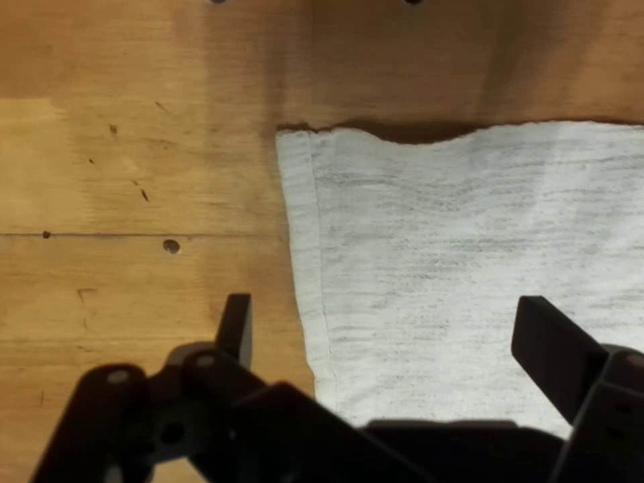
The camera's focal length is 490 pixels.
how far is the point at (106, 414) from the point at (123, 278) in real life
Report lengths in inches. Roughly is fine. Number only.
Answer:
8
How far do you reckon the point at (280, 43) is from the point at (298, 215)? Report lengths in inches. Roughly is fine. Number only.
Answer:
3
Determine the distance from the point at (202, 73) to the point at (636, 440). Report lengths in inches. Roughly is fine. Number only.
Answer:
8
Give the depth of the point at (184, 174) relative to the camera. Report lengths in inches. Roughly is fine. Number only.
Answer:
10
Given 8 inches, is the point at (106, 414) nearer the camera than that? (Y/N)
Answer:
Y
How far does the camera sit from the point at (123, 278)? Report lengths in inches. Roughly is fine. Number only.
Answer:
11
